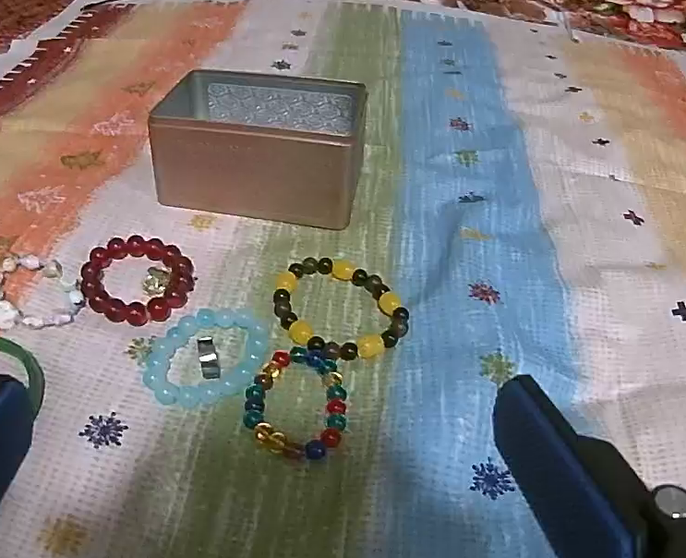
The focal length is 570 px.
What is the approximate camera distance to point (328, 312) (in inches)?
13.14

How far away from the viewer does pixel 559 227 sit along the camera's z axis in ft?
1.304

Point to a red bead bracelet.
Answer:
(138, 279)

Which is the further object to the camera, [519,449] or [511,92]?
[511,92]

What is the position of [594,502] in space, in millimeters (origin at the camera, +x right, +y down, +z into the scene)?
(39, 35, 77)

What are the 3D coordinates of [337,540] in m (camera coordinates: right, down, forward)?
(0.000, 0.111, 0.222)

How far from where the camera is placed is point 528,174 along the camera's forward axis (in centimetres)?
44.2

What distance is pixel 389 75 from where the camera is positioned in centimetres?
58.6

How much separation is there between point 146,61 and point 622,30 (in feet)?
2.443

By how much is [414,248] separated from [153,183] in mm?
204

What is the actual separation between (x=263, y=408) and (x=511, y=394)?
18.0 cm

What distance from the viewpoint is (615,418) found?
27.7cm

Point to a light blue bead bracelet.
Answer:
(208, 357)

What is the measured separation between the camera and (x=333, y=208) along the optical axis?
0.375m

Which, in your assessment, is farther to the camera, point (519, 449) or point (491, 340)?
point (491, 340)

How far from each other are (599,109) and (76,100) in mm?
558

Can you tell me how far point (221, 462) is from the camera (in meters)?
0.249

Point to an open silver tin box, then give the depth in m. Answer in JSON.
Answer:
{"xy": [258, 159], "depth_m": 0.359}

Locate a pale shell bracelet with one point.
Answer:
(32,294)

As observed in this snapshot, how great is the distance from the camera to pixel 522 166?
45.1cm

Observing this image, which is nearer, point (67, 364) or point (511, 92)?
point (67, 364)

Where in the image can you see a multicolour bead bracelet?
(294,406)
